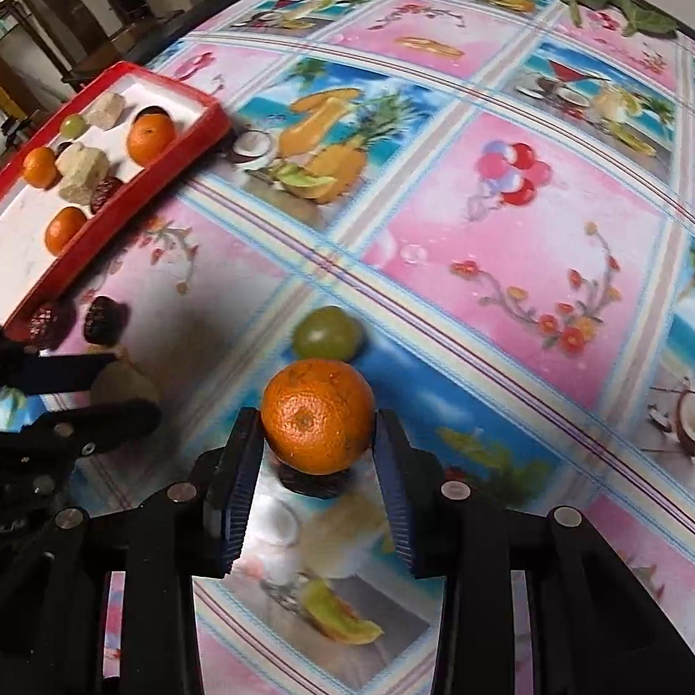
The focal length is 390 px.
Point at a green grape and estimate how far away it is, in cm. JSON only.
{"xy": [326, 333], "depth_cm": 14.5}
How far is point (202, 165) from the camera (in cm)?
22.7
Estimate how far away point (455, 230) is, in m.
0.169
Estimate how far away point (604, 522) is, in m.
0.108
